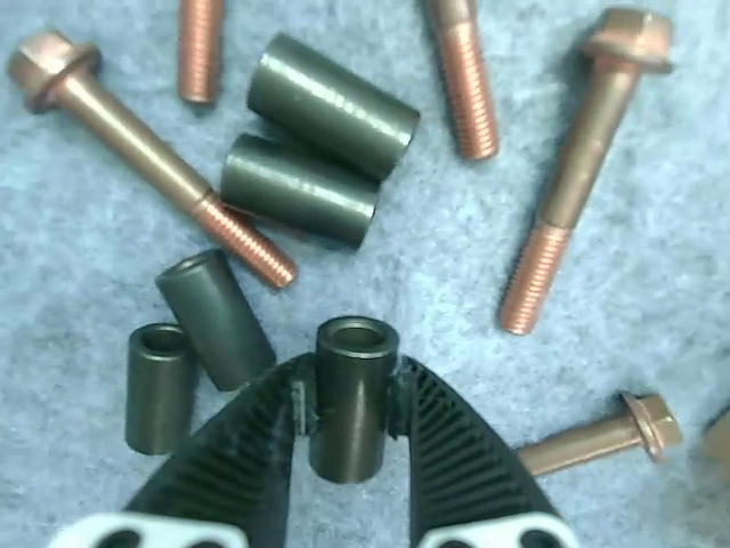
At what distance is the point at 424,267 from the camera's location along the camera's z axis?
0.14 m

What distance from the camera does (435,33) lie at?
0.11 meters

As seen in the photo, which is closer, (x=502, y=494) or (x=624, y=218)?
(x=502, y=494)

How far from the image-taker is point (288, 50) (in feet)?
0.34

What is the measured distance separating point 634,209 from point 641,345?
40mm

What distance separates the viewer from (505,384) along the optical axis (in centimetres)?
14.9

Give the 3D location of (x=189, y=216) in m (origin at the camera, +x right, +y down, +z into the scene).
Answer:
(-0.046, -0.014, 0.125)

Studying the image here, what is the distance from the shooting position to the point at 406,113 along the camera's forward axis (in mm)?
109

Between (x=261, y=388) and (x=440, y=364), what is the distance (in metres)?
0.06

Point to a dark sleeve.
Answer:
(354,400)

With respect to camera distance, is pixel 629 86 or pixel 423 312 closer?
pixel 629 86

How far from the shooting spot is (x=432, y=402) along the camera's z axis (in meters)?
0.11

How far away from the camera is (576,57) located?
4.49 inches

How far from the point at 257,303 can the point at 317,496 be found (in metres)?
0.07

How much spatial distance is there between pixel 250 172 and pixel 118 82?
1.57 inches

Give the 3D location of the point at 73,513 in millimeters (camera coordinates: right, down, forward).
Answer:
(-104, 81, 175)

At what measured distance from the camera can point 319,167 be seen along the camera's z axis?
0.378 feet

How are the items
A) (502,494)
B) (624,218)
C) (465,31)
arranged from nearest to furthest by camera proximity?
1. (502,494)
2. (465,31)
3. (624,218)
